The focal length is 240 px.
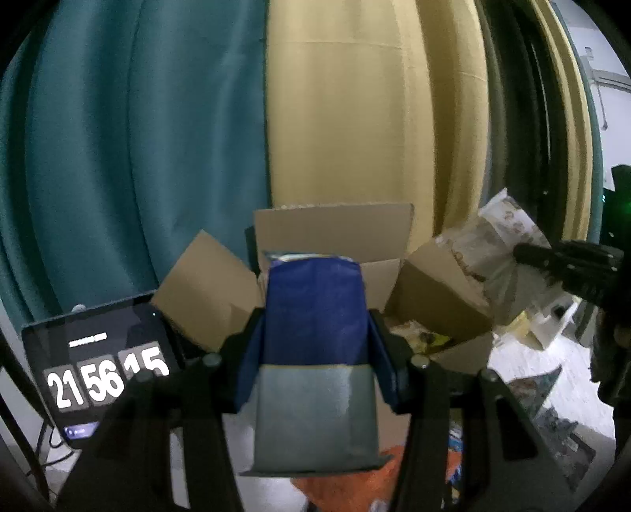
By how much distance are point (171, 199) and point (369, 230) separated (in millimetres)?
294

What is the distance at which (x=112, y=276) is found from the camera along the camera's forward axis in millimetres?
242

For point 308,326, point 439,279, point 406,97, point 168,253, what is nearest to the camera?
point 308,326

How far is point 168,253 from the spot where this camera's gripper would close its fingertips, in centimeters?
20.0

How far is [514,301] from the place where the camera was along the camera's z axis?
16.9 centimetres

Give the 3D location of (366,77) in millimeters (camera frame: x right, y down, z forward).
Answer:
(70, -246, 265)

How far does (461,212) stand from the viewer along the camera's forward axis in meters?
0.389

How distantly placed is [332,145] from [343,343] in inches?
11.27

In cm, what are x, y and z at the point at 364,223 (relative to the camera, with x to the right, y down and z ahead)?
(7.8, -5.0, 37.8)

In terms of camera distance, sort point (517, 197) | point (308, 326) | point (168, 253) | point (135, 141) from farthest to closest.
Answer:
point (517, 197)
point (168, 253)
point (135, 141)
point (308, 326)

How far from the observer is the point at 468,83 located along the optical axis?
268 mm

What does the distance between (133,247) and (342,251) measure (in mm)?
318

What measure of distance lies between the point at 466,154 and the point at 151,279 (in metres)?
0.532

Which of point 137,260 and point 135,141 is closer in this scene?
point 135,141

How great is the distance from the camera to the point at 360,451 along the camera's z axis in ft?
0.215

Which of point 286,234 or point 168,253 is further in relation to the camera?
point 286,234

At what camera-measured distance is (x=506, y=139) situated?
0.783m

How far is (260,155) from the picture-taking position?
1.028ft

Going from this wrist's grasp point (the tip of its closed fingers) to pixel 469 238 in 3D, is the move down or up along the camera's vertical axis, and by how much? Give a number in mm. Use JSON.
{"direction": "up", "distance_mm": 51}

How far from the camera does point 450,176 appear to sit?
14.79 inches

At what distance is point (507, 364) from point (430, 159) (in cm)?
40.1

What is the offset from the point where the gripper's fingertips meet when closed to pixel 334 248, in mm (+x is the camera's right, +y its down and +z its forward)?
(31, -45, 259)

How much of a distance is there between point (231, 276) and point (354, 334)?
0.235m

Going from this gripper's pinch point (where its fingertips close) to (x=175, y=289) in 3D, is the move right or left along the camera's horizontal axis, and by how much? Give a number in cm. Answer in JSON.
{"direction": "left", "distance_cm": 11.9}

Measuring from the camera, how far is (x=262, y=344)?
103 mm

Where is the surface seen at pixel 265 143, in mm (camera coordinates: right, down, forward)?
(-70, -155, 308)

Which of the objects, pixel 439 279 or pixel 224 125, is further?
pixel 439 279
